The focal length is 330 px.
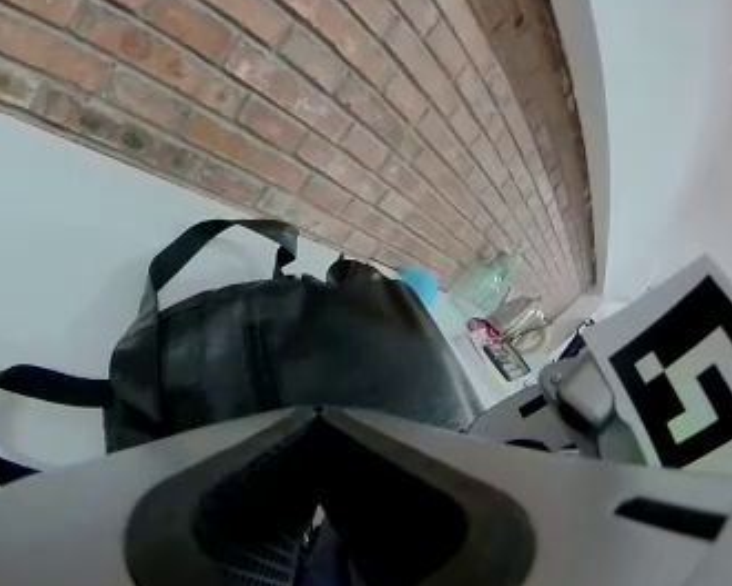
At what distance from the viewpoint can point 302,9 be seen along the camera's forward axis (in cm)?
35.4

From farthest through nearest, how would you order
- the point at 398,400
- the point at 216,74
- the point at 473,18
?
1. the point at 473,18
2. the point at 216,74
3. the point at 398,400

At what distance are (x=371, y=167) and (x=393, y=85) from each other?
165 mm

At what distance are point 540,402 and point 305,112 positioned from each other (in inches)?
19.48

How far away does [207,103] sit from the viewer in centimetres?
38.7

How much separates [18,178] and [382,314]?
405 mm

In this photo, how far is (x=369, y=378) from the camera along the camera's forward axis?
0.898 ft

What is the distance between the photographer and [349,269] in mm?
378

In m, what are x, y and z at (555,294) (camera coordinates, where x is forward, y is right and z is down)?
(2.259, 1.328, 0.030)

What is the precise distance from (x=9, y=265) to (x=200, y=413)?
7.87 inches

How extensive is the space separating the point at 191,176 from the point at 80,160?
17.2 cm

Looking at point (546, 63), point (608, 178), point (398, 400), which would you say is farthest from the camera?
point (608, 178)

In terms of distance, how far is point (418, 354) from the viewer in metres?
0.303

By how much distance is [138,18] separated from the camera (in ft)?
0.854

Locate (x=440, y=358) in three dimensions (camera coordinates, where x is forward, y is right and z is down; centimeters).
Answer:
(31.1, 6.9, 6.0)

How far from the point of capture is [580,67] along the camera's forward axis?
0.601 meters

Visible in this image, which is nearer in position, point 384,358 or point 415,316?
point 384,358

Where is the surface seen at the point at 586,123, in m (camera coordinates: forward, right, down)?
(0.797, 0.631, -0.447)

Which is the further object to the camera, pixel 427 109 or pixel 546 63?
pixel 546 63

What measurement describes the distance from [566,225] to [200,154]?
1538 mm

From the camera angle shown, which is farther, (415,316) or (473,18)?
(473,18)

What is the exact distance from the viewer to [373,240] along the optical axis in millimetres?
810

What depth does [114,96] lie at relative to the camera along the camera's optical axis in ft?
1.018
